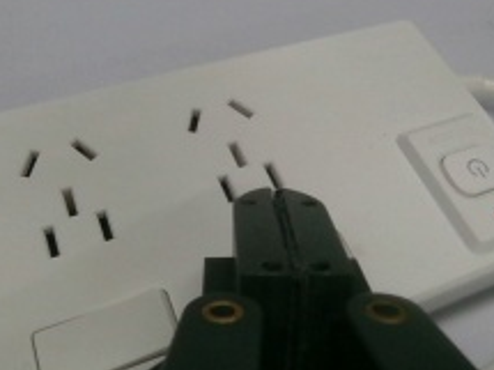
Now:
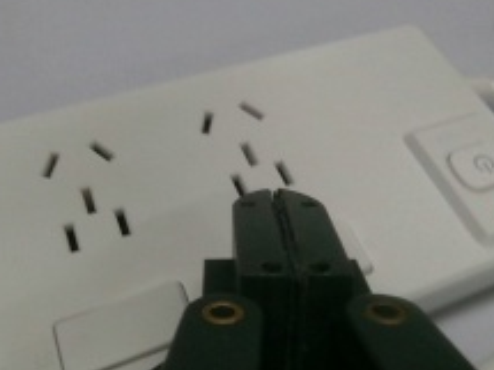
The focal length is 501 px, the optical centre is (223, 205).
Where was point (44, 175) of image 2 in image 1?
[23, 175]
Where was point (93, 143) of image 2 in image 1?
[74, 141]
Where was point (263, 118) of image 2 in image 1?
[252, 116]
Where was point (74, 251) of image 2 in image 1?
[54, 256]
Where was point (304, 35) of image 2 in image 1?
[296, 27]
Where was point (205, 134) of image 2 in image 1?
[192, 132]
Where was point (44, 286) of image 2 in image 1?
[22, 293]
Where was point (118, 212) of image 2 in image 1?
[100, 215]
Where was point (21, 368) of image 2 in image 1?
out of view
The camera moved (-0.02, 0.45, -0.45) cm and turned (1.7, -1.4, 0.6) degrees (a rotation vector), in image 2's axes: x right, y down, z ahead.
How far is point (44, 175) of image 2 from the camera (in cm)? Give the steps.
Same point in image 1: (23, 175)
Lens distortion: small
Corrected for the turn = (23, 175) rotated by (-1.7, 1.4, -0.6) degrees = (37, 192)
Shift in y = 192 - 175 = 17 px
Pixels from centre = 192 - 205 = -13 px
Depth = (focal length * move down - pixels from centre * move ahead) / shift = (501 * 0.45 - (-13) * (-0.45)) / 17 = (225.45 - 5.85) / 17 = 219.6 / 17 = 12.9 cm
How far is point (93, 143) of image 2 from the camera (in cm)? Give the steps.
Same point in image 1: (74, 141)
Lens distortion: small
Corrected for the turn = (74, 141) rotated by (-1.7, 1.4, -0.6) degrees = (87, 158)
Shift in y = 158 - 143 = 15 px
Pixels from centre = 158 - 205 = -47 px
Depth = (focal length * move down - pixels from centre * move ahead) / shift = (501 * 0.45 - (-47) * (-0.45)) / 15 = (225.45 - 21.15) / 15 = 204.3 / 15 = 13.6 cm
